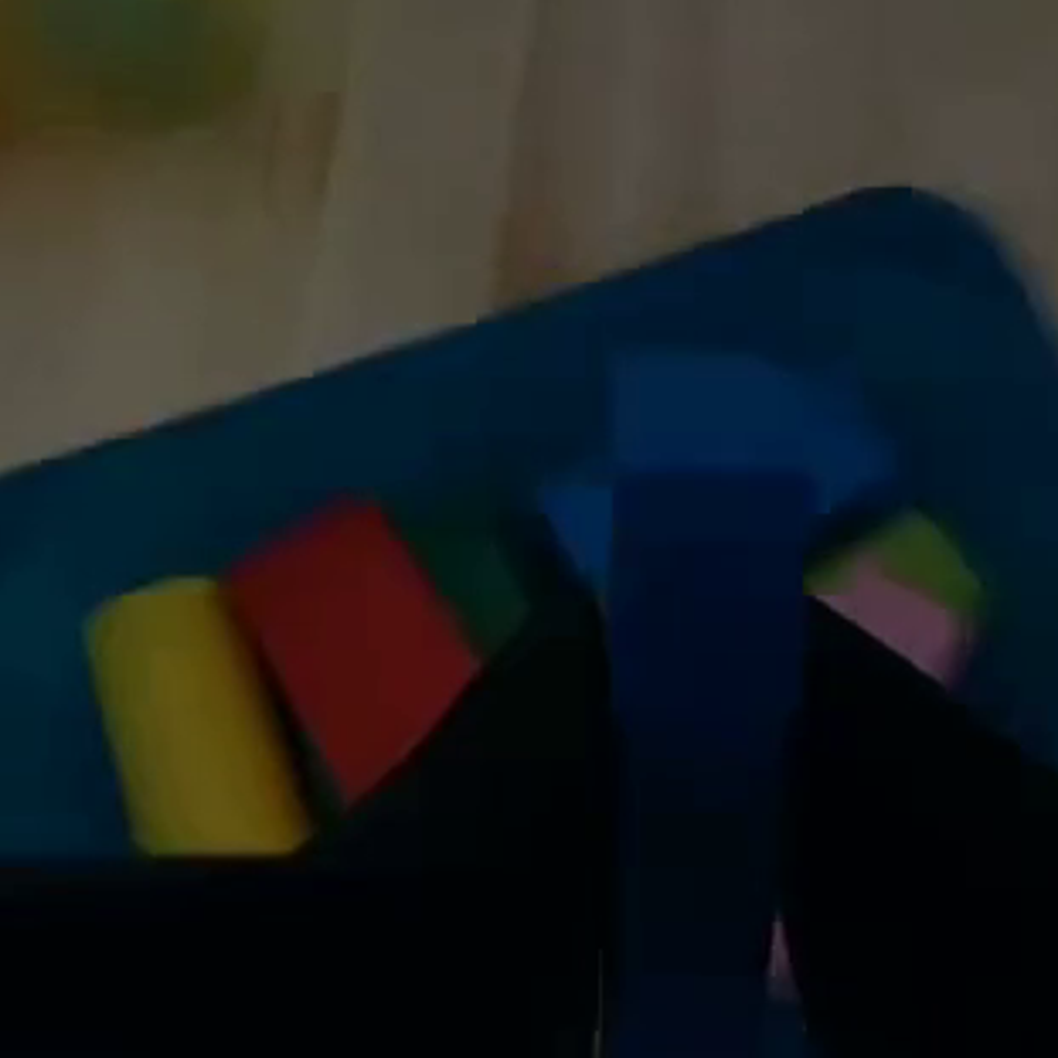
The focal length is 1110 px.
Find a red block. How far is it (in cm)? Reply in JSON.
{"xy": [362, 644], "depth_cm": 18.1}
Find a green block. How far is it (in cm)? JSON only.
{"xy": [913, 549], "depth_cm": 19.1}
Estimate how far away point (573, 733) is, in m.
0.074
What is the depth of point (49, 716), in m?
0.178
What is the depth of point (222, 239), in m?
0.264
